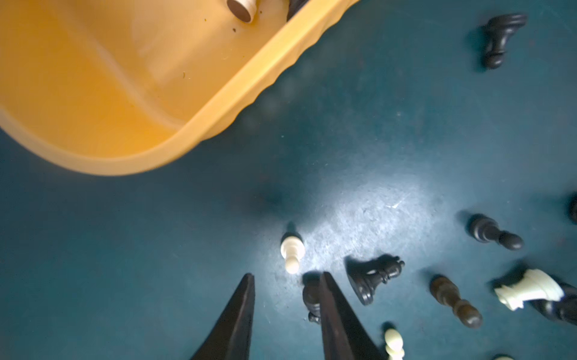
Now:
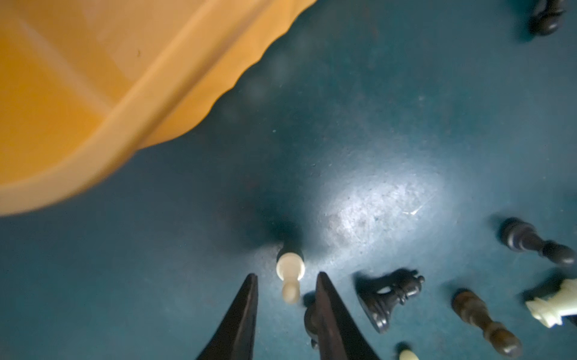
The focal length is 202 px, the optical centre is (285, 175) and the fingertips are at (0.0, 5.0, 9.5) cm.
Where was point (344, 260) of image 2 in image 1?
[337, 245]
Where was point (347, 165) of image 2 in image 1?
[340, 165]
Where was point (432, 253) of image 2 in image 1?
[411, 242]
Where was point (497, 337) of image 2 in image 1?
[462, 311]
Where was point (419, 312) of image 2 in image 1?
[402, 294]
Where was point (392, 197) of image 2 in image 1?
[377, 193]
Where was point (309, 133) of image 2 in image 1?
[310, 139]
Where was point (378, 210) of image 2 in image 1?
[365, 203]
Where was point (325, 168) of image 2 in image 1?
[322, 166]
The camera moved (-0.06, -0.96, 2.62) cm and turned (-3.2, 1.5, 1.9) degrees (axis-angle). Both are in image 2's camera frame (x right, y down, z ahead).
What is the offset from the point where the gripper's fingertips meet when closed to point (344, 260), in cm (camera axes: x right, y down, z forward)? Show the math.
In image 1: (337, 245)
Lens distortion: small
Corrected for the turn = (337, 245) rotated by (3.2, -1.5, -1.9) degrees = (333, 231)
Parallax in y = 231 − 260 = -29 px
Pixels from centre = 231 − 175 = 56 px
Depth = (focal length × move down − pixels from centre × move ahead) ÷ parallax = (202 × (-0.96) − 56 × 2.62) ÷ (-29) = (-193.92 − 146.72) ÷ (-29) = -340.64 ÷ (-29) = 11.7 cm
Right of the camera ≈ 3.4 cm
Down from the camera ≈ 4.6 cm
From the fingertips = (right, down, depth) − fingertips = (3.4, 4.6, 11.7) − (0.0, 5.0, 9.5) = (3.4, -0.4, 2.2) cm
Would the fingertips close on that exact spot? no
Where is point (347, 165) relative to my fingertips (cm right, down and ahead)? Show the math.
In image 1: (340, 165)
Lens distortion: small
Corrected for the turn = (340, 165) rotated by (3.2, -1.5, -1.9) degrees = (334, 152)
Parallax in x = 334 − 347 = -13 px
Pixels from centre = 334 − 285 = 49 px
Depth = (focal length × move right − pixels from centre × move ahead) ÷ parallax = (202 × (-0.06) − 49 × 2.62) ÷ (-13) = (-12.12 − 128.38) ÷ (-13) = -140.5 ÷ (-13) = 10.8 cm
Right of the camera = (x − centre x) × depth ÷ focal length = (347 − 285) × 10.8 ÷ 202 = 3.3 cm
Down from the camera = (y − centre y) × depth ÷ focal length = (165 − 175) × 10.8 ÷ 202 = -0.5 cm
From the fingertips = (right, down, depth) − fingertips = (3.3, -0.5, 10.8) − (0.0, 5.0, 9.5) = (3.3, -5.5, 1.3) cm
Would the fingertips close on that exact spot? no
